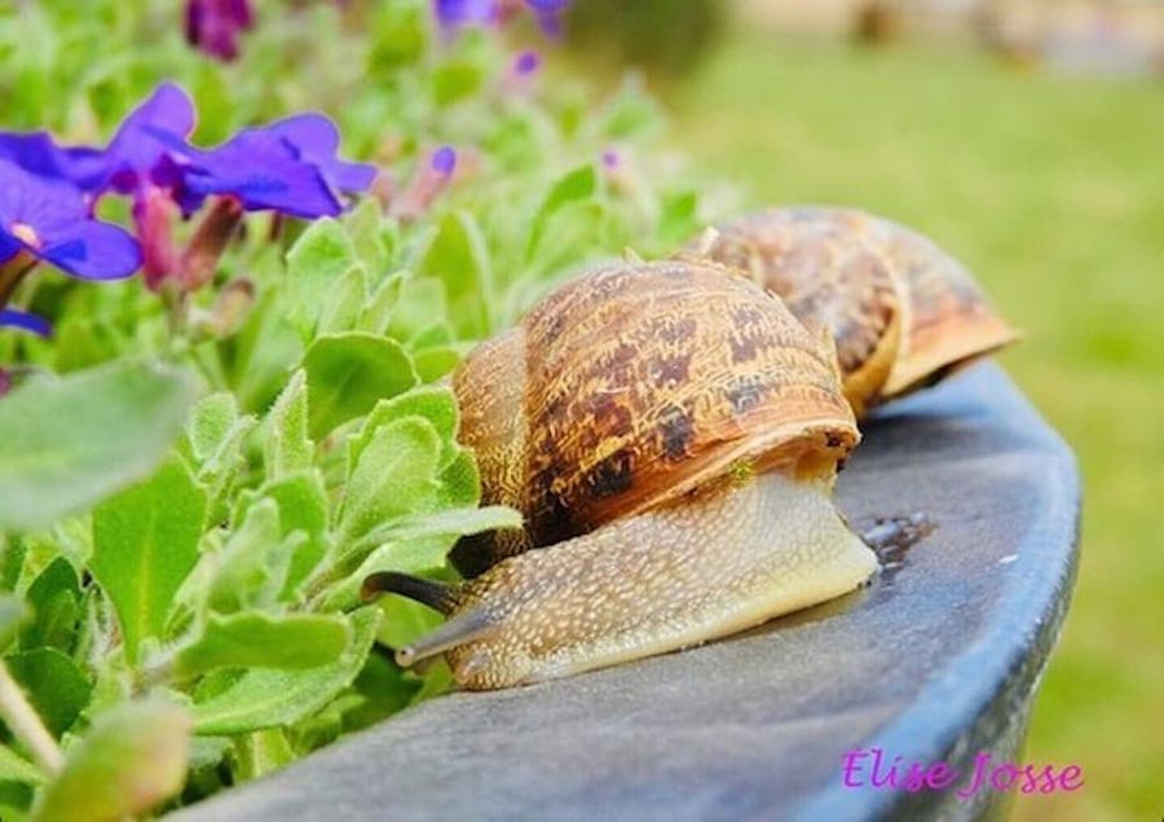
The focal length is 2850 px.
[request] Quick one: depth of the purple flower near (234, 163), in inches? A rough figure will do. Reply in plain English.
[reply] In this image, the depth of the purple flower near (234, 163) is roughly 10 inches.
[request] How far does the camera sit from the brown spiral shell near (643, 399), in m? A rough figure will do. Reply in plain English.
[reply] The distance between the lens and the brown spiral shell near (643, 399) is 0.23 meters.
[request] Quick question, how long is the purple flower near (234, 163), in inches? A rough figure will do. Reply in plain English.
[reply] The overall length of the purple flower near (234, 163) works out to 1 inch.
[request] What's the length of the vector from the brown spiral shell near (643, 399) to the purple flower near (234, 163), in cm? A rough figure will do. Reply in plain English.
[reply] In the real scene, the brown spiral shell near (643, 399) and the purple flower near (234, 163) are separated by 5 centimeters, point to point.
